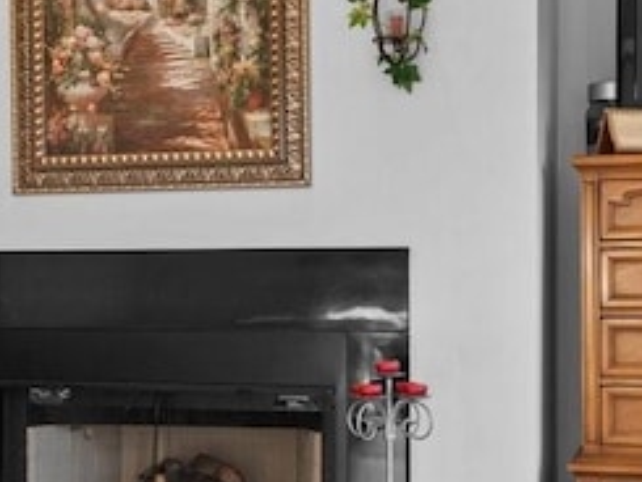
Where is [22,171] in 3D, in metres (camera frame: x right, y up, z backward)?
(-0.81, 0.19, -4.64)

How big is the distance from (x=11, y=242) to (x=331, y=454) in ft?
3.42

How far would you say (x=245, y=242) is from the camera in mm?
4509

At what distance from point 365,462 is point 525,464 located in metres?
0.40

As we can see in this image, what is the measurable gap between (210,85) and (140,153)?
0.26 m

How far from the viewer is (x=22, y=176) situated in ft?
15.2

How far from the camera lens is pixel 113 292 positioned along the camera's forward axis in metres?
4.56

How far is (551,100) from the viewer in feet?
16.2

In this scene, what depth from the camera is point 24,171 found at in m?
4.64

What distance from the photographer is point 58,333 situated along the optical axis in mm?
4583

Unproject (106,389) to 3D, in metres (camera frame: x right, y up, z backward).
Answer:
(-0.57, -0.39, -4.58)

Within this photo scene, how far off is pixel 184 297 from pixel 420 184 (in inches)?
26.6

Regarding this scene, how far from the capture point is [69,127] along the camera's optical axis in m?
4.62

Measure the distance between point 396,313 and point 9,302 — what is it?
106 centimetres

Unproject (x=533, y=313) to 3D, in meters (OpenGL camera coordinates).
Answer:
(0.52, -0.18, -4.34)

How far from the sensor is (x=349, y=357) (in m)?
4.41

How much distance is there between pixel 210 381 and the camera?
4.48 meters

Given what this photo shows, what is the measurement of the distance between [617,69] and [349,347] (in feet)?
3.47
